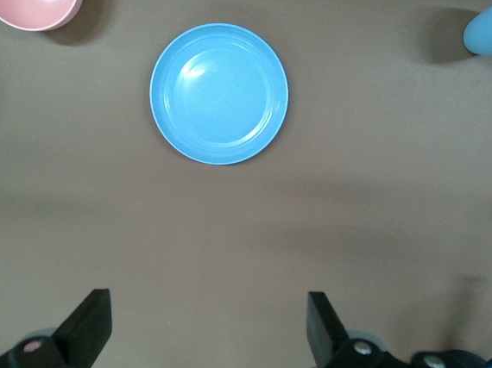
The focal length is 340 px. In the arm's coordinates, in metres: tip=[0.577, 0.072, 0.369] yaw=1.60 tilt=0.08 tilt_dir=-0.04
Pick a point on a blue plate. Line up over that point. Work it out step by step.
Blue plate: at (219, 84)
Where the gripper would land: (226, 170)
Gap right in the picture ≈ -0.007 m
Gap up in the picture ≈ 0.131 m
Picture right, in the arm's axes = (cos(yaw), sin(yaw)) = (cos(1.60), sin(1.60)) = (-0.029, 1.000)
Picture up, in the arm's axes = (-sin(yaw), cos(yaw)) = (-1.000, -0.029)
Move = gap right · picture right + gap up · picture up = -0.007 · (-0.029, 1.000) + 0.131 · (-1.000, -0.029) = (-0.131, -0.011) m
Target = tip + move = (0.577, 0.072) + (-0.131, -0.011) = (0.446, 0.061) m
Distance to move = √((-0.131)² + (-0.011)²) = 0.131 m
Lined up already (within 0.02 m)? 0.131 ≥ 0.02, so no
